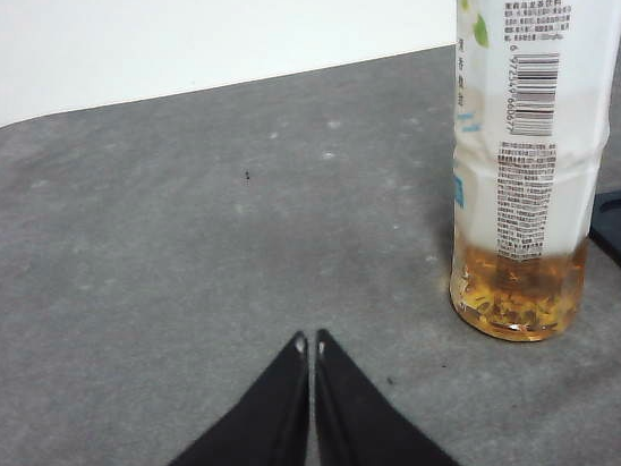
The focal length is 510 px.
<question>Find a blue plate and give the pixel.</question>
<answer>not visible</answer>
